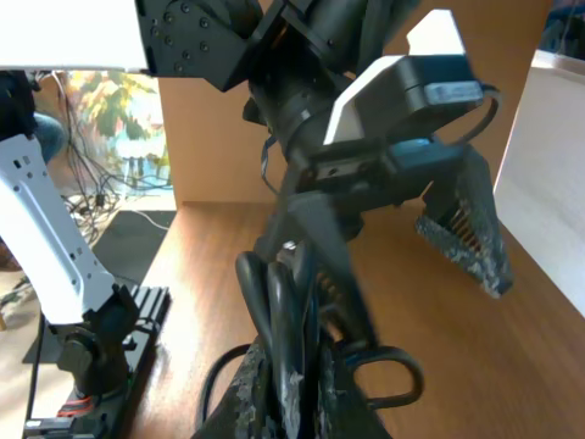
How much distance separates the camera from the surface at x=560, y=265? Report lengths in meters. Number only.
0.761
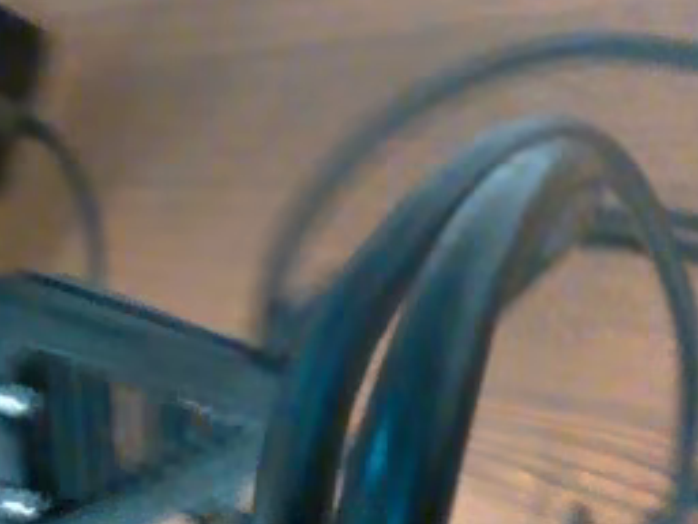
How much distance separates the camera from the surface at x=154, y=244? Report lengths in meters. Number only.
0.693
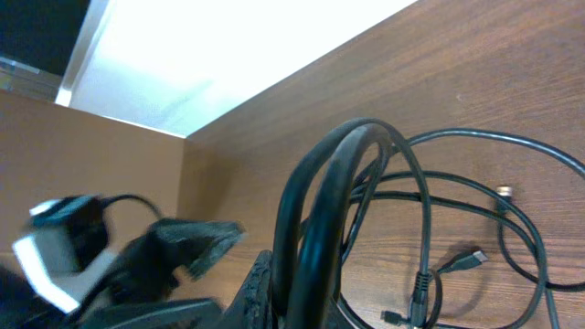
How much distance separates the camera from the surface at x=407, y=170? Report lengths in meters. Number only.
0.441
